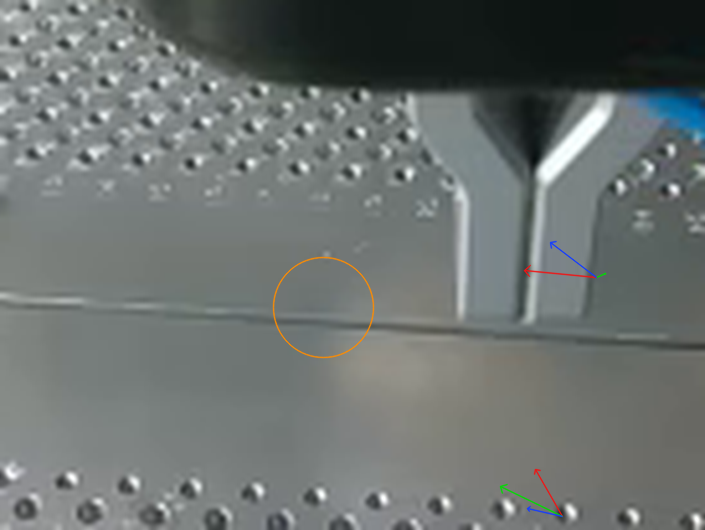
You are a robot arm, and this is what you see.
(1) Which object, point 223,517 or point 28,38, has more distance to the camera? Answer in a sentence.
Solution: That's point 28,38.
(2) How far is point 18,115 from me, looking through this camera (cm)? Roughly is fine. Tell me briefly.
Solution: Maybe 61 centimeters.
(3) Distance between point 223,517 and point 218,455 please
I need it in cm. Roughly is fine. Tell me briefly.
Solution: approx 2 centimeters
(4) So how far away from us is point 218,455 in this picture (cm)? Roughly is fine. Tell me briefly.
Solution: 51 centimeters from the camera.
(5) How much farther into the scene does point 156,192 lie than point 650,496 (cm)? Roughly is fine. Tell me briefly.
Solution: Estimated 8 centimeters.
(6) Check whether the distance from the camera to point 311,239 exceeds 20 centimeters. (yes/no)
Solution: yes
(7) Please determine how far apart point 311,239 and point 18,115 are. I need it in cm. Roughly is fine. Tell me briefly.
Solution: Estimated: 13 centimeters.
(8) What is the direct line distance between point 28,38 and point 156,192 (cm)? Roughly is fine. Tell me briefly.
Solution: Looks like 10 centimeters.
